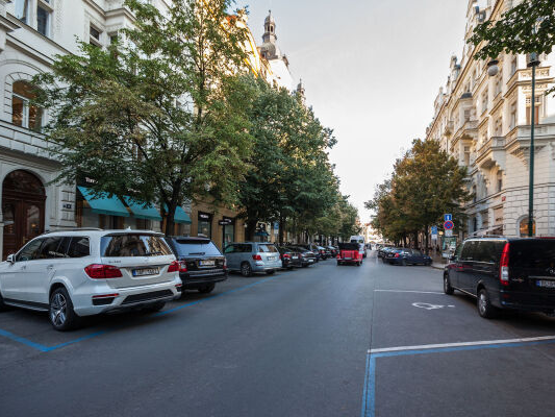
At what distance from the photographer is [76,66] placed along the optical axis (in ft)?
36.9

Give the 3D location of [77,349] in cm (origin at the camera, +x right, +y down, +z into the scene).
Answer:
(-289, 204, 530)

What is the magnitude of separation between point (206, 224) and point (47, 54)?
630 inches

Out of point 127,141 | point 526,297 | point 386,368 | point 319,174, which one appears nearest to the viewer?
point 386,368

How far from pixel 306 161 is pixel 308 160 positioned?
12.6 inches

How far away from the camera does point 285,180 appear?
22.2 m

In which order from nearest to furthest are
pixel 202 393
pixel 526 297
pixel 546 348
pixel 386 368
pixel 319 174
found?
pixel 202 393 → pixel 386 368 → pixel 546 348 → pixel 526 297 → pixel 319 174

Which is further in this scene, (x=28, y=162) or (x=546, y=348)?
(x=28, y=162)

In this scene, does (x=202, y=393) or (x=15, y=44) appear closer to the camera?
(x=202, y=393)

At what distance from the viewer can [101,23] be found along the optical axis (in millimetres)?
18682

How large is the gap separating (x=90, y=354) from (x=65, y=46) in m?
16.3

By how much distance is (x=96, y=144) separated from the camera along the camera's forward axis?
1196 centimetres

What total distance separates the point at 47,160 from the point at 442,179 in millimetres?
28720

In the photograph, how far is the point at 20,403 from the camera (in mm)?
3548

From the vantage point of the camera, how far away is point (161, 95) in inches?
510

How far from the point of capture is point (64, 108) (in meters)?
12.5

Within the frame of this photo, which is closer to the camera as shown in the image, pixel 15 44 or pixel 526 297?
pixel 526 297

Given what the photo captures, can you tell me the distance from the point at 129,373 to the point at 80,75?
10.8 metres

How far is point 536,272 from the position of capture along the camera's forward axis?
21.7 ft

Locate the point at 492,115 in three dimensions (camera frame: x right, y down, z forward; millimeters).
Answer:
(17011, -7395, 27062)

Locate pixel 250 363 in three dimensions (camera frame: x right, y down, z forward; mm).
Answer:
(-341, 1984, 4568)

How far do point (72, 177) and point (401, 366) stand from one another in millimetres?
13556

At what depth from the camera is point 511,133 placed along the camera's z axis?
2277 cm
